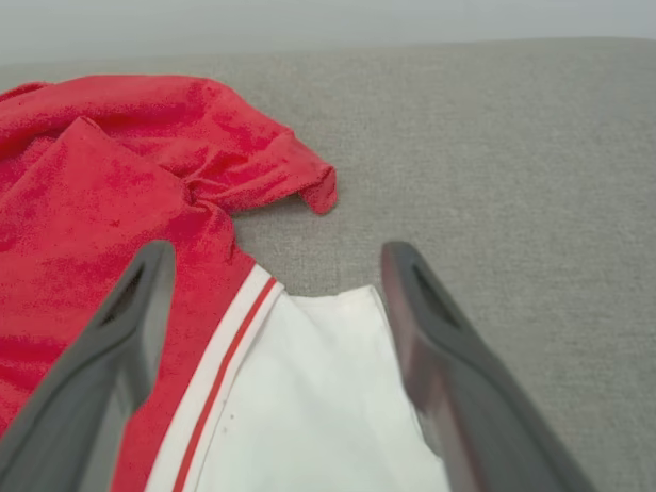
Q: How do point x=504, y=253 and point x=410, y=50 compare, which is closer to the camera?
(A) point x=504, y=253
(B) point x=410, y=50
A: A
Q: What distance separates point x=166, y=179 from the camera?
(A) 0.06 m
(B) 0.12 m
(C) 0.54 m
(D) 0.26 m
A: D
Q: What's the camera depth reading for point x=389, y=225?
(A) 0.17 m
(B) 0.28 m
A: B
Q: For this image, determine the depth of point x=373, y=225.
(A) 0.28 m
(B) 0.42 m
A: A
